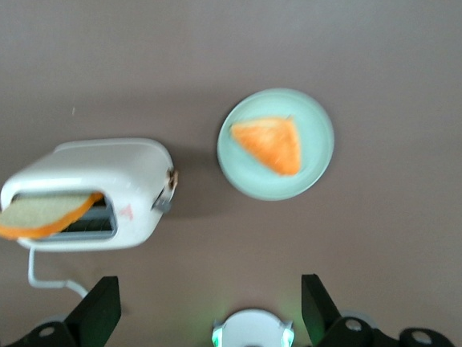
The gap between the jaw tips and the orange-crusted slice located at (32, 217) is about three hundred forty-six millimetres.
